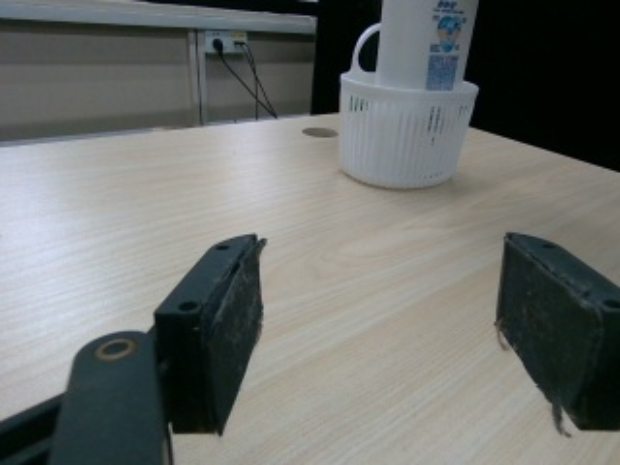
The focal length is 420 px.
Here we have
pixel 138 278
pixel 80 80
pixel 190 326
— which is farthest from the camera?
pixel 80 80

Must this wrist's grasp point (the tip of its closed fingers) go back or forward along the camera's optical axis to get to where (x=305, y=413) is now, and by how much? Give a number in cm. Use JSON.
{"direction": "forward", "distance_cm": 6.0}

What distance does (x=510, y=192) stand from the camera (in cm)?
40.5

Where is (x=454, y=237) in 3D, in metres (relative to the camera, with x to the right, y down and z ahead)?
(0.112, 0.004, 0.316)

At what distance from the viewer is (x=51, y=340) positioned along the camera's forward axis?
202 mm

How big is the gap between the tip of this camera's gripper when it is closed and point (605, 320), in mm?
54

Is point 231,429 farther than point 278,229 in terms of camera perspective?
No

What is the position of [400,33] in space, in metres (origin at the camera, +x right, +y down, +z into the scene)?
(0.075, -0.166, 0.343)

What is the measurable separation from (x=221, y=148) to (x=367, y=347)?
33.0 centimetres

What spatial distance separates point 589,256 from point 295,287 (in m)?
0.222

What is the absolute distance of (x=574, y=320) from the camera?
0.238 feet

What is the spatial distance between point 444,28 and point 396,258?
7.99 inches

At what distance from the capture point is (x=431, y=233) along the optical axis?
12.53 inches

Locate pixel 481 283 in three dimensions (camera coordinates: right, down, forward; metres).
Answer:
(0.110, 0.033, 0.260)

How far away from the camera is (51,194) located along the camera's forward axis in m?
0.339

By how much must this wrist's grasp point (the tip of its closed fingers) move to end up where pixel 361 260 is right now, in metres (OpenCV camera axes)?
(0.014, 0.012, 0.168)

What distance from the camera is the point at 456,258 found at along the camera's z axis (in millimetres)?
286

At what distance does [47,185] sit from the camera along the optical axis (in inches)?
13.91

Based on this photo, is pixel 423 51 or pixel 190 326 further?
pixel 423 51

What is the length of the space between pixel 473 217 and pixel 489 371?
0.182 meters

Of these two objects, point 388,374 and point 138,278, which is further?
point 138,278

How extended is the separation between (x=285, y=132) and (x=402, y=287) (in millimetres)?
348

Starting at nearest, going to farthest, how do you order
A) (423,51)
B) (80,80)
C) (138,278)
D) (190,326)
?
1. (190,326)
2. (138,278)
3. (423,51)
4. (80,80)

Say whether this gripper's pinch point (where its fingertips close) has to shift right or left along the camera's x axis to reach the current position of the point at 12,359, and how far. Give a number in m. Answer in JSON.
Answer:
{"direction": "left", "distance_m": 0.148}

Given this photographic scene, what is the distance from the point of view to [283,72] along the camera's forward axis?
1.665 m

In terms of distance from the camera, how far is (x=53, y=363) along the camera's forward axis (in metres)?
0.191

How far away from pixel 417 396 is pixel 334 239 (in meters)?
0.143
